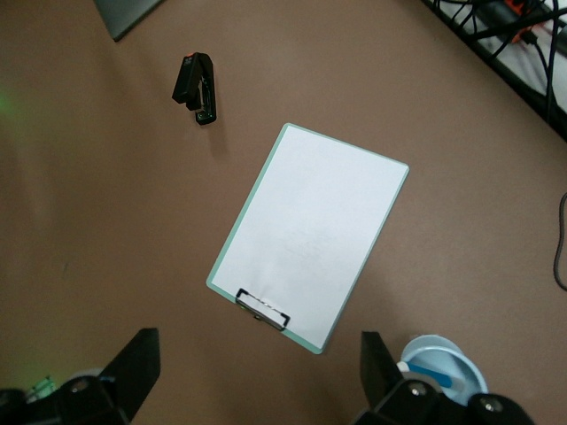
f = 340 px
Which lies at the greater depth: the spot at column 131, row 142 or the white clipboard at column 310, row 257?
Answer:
spot at column 131, row 142
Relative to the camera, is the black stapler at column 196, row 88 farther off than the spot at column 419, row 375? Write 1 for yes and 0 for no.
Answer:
1
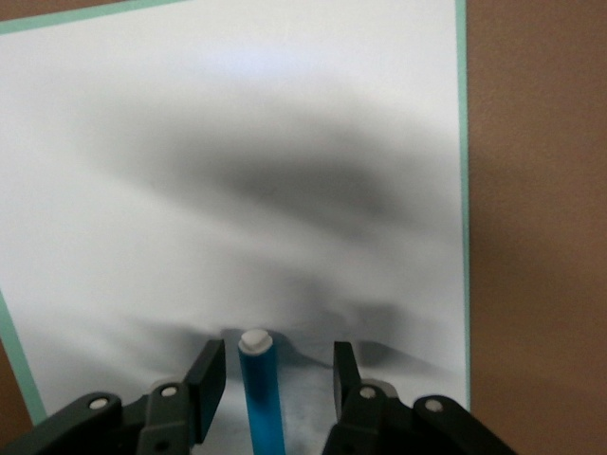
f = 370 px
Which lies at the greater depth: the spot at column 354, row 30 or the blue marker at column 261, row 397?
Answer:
blue marker at column 261, row 397
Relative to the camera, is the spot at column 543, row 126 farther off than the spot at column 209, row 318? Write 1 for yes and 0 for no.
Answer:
0
